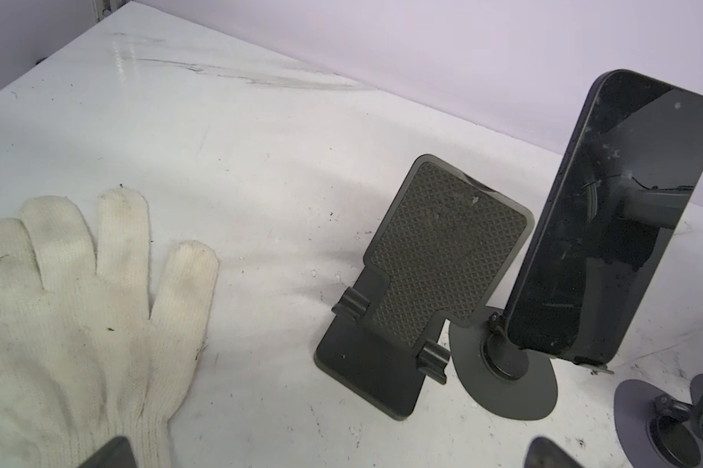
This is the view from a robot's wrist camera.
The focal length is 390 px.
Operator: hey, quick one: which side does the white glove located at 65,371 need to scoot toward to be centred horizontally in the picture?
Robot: right
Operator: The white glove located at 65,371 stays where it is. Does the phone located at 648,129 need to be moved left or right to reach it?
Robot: left
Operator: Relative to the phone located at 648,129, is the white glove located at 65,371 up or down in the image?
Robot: down
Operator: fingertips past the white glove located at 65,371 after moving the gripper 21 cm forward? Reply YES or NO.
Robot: YES
